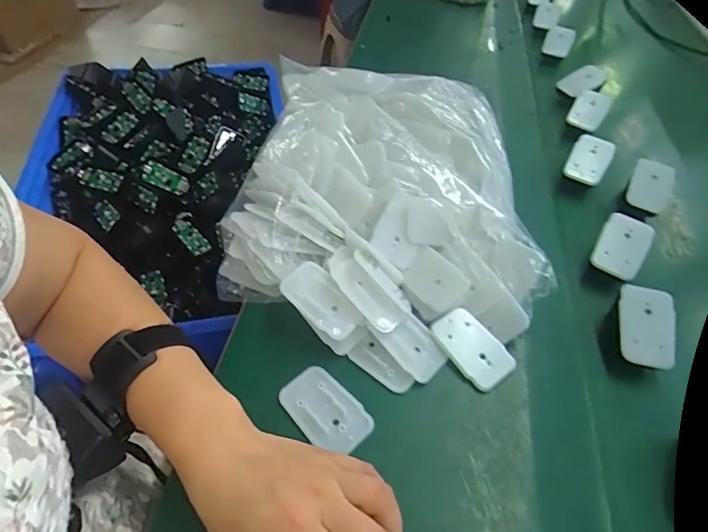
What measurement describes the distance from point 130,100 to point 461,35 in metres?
0.68

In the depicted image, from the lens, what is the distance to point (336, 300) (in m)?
0.36

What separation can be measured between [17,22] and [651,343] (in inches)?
91.59

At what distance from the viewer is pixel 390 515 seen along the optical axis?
24.8cm

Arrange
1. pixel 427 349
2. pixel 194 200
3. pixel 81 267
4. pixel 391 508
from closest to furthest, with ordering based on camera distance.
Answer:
pixel 391 508, pixel 81 267, pixel 427 349, pixel 194 200

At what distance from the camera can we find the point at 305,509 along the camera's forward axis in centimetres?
24.0

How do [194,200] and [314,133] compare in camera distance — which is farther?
[194,200]

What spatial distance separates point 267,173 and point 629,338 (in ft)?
1.17

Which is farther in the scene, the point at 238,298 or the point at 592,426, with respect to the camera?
the point at 238,298

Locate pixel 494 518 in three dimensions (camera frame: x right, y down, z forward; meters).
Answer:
(0.093, 0.167, 0.290)

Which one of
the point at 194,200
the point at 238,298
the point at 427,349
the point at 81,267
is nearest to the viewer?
the point at 81,267

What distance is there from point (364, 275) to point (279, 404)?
122mm

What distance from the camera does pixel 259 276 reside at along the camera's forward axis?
38.7 centimetres

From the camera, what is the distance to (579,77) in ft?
2.01

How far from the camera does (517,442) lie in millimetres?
323

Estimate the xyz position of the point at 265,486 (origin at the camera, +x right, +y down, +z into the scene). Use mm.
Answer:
(-49, 123, 244)

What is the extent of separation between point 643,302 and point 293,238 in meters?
0.30

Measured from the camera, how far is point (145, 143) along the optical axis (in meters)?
0.69

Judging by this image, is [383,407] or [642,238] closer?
[383,407]

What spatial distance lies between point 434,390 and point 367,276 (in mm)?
105

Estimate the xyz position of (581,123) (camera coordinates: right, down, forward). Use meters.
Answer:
(0.297, -0.185, 0.570)

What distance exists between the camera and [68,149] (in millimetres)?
682

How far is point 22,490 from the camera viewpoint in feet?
0.53
